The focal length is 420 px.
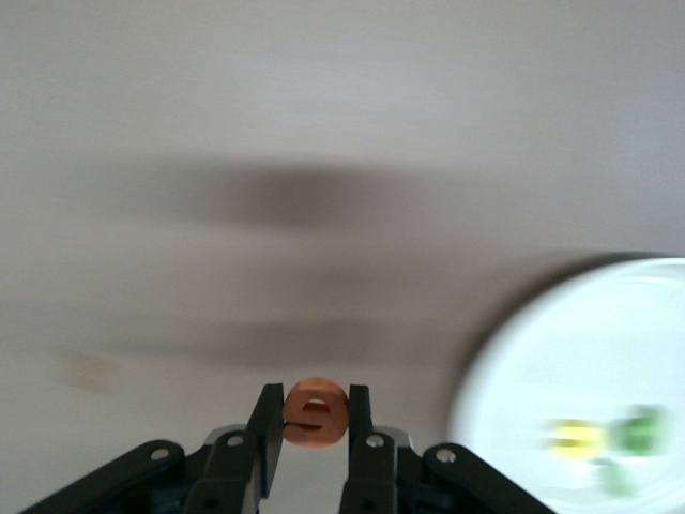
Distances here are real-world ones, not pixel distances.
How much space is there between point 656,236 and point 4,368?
0.378 metres

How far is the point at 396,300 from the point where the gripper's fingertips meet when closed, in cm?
8.7

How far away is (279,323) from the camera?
236 millimetres

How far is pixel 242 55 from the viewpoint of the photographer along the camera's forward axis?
0.650 ft

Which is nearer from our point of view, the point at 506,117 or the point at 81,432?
the point at 506,117

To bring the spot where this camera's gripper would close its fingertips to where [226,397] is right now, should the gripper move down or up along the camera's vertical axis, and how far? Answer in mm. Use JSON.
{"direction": "down", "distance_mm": 24}

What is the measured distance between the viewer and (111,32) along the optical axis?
194 millimetres

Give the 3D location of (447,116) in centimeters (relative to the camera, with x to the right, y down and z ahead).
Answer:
(5.2, -7.2, 20.7)

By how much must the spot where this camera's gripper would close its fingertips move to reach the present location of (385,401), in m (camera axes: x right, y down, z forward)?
(0.035, 0.026, 0.086)

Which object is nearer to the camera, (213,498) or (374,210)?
(213,498)

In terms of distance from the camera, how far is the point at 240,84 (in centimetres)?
20.1

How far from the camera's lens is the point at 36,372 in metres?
0.241

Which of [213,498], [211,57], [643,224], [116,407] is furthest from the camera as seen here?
[116,407]

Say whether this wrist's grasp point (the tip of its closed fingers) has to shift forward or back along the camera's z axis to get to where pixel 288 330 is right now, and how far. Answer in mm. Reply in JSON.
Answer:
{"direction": "forward", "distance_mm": 73}

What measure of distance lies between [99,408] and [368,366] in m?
0.165

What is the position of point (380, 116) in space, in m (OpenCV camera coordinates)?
(0.018, -0.071, 0.207)

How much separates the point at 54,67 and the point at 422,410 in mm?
268

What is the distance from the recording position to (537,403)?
247 millimetres

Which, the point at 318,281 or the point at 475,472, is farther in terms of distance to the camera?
the point at 318,281

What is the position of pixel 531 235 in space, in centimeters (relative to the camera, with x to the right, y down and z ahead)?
(10.1, -1.3, 22.4)

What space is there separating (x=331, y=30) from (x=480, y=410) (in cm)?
21.9

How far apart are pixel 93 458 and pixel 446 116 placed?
29.2cm

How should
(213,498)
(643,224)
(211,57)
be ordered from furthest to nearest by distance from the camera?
(643,224), (211,57), (213,498)

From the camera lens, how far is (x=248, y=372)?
0.799 ft

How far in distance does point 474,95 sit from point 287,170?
10.1 centimetres

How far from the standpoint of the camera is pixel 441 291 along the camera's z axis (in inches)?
9.11

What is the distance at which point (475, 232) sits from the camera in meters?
0.223
